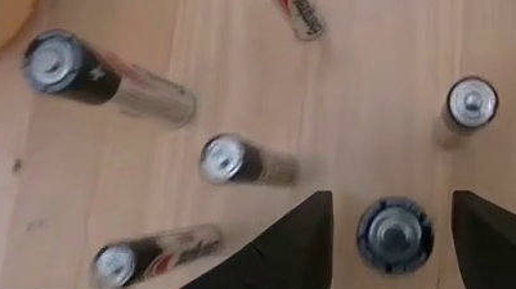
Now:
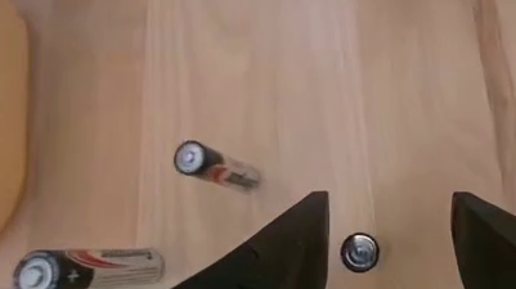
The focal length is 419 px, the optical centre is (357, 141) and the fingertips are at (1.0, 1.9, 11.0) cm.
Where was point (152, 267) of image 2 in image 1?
[184, 105]
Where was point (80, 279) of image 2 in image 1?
[103, 80]
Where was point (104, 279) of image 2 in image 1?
[132, 94]
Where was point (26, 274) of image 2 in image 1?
[40, 55]
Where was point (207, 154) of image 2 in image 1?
out of view
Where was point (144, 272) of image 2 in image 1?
[176, 106]
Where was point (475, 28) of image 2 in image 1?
out of view
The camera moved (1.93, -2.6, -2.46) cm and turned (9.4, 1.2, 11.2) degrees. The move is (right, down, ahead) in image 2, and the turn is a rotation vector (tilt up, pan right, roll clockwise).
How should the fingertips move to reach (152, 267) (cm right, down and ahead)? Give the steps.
Match in image 1: (184, 105)
Lens distortion: small
Corrected for the turn = (184, 105) rotated by (-9.4, -1.2, -11.2) degrees = (176, 209)
Parallax in y = 209 - 267 = -58 px
Pixels from centre = 209 - 141 = 68 px
Depth = (focal length * move down - pixels from centre * move ahead) / parallax = (419 * (-2.6) - 68 * (-2.46)) / (-58) = (-1089.4 - (-167.28)) / (-58) = -922.12 / (-58) = 15.9 cm
Right of the camera = (x - centre x) * depth / focal length = (152 - 357) * 15.9 / 419 = -7.8 cm
Down from the camera = (y - centre y) * depth / focal length = (267 - 141) * 15.9 / 419 = 4.8 cm
From the fingertips = (right, down, depth) - fingertips = (-7.8, 4.8, 15.9) - (1.0, 1.9, 11.0) = (-8.8, 2.9, 4.9) cm
Would the fingertips close on that exact spot? no
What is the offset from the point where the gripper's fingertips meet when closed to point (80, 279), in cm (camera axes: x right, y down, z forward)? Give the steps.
Match in image 1: (103, 80)
Lens distortion: small
Corrected for the turn = (103, 80) rotated by (-9.4, -1.2, -11.2) degrees = (91, 200)
Parallax in y = 200 - 279 = -79 px
Pixels from centre = 200 - 141 = 59 px
Depth = (focal length * move down - pixels from centre * move ahead) / parallax = (419 * (-2.6) - 59 * (-2.46)) / (-79) = (-1089.4 - (-145.14)) / (-79) = -944.26 / (-79) = 12.0 cm
Right of the camera: about -8.1 cm
Down from the camera: about 4.0 cm
From the fingertips = (right, down, depth) - fingertips = (-8.1, 4.0, 12.0) - (1.0, 1.9, 11.0) = (-9.1, 2.1, 1.0) cm
Would the fingertips close on that exact spot? no
